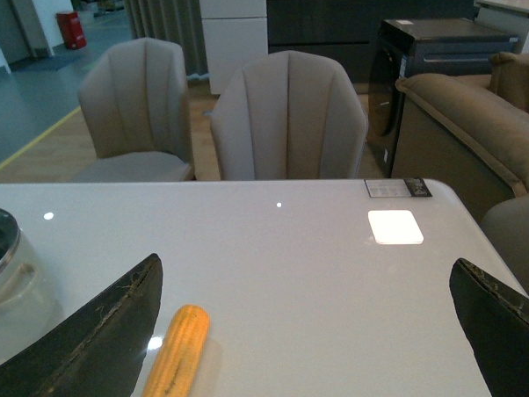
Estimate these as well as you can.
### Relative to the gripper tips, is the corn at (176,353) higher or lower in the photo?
lower

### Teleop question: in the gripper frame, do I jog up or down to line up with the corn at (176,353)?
down

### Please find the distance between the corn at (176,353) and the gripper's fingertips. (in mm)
364 mm

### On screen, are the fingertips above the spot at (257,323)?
yes

